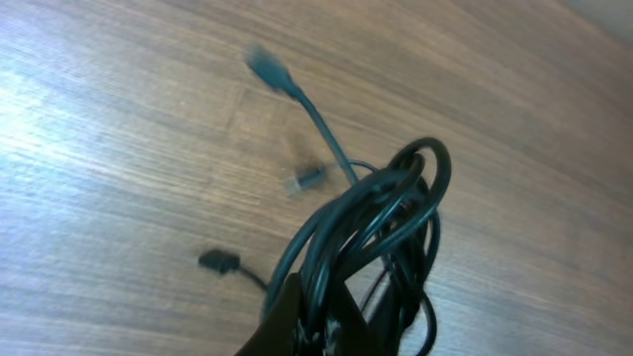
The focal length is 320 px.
[request] What is the distance between the spot at pixel (86,205) and the spot at pixel (227,99), measured point to point in mm? A rough figure will do.
[reply] 119 mm
[request] Measure the spot at pixel (586,176) to the spot at pixel (65,204), straight line. Report lengths in mm. A rough figure will do.
[reply] 504 mm
[request] Which is nearer to us in this shot, the spot at pixel (227,99) or the spot at pixel (586,176)?
[reply] The spot at pixel (227,99)
[request] If you stretched a string from the spot at pixel (538,207) straight to the spot at pixel (542,143), how long would it be in mm? A rough figure will do.
[reply] 74 mm
